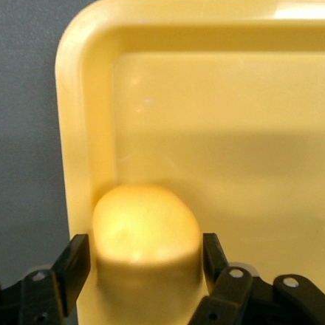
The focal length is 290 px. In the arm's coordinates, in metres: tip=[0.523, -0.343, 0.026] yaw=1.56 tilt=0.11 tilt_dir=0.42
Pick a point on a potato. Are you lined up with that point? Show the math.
Potato: at (144, 225)
Where the gripper would land: (146, 258)
Offset right in the image ≈ 0.001 m
Offset up in the image ≈ 0.031 m
Image right, in the arm's axes = (cos(yaw), sin(yaw)) = (cos(1.56), sin(1.56)) = (0.011, 1.000)
Image up, in the arm's axes = (-sin(yaw), cos(yaw)) = (-1.000, 0.011)
Move = offset right × image right + offset up × image up = 0.001 × (0.011, 1.000) + 0.031 × (-1.000, 0.011) = (-0.031, 0.001) m
Goal = tip + move = (0.523, -0.343) + (-0.031, 0.001) = (0.492, -0.342) m
Length of the move = √((-0.031)² + 0.001²) = 0.031 m
Lined up (within 0.02 m)? 0.031 ≥ 0.02, so no
